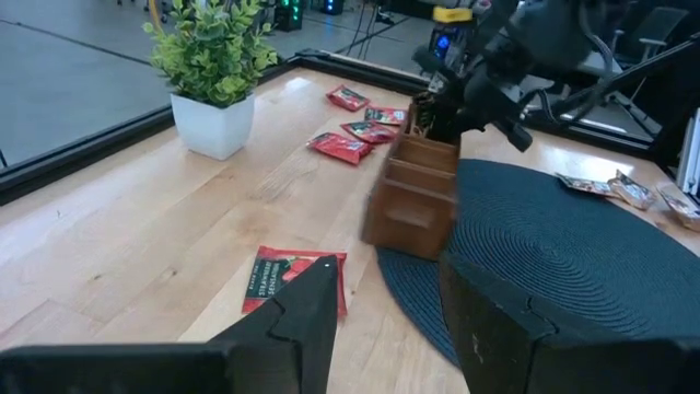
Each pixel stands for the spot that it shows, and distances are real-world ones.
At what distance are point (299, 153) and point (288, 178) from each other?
61mm

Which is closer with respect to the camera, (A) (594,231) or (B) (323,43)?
(A) (594,231)

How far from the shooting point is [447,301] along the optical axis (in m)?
0.095

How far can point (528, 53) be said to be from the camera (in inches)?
13.15

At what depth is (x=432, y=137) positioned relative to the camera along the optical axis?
0.451 m

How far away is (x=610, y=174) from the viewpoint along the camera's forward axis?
56.7cm

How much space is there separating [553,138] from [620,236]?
297 millimetres

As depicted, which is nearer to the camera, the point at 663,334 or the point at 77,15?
the point at 663,334

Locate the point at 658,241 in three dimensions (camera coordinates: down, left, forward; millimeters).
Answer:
(50, -371, 425)

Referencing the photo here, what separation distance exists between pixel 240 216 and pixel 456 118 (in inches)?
10.88

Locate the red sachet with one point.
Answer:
(292, 277)

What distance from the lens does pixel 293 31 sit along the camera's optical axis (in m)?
4.509

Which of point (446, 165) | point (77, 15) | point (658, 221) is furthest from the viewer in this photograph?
point (77, 15)

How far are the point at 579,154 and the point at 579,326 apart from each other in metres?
0.668

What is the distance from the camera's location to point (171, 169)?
15.03 inches

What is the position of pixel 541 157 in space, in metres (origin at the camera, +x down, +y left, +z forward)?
(-0.071, -0.310, 0.577)

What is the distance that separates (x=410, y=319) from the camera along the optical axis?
274 mm

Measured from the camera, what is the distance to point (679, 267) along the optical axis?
38.7 cm
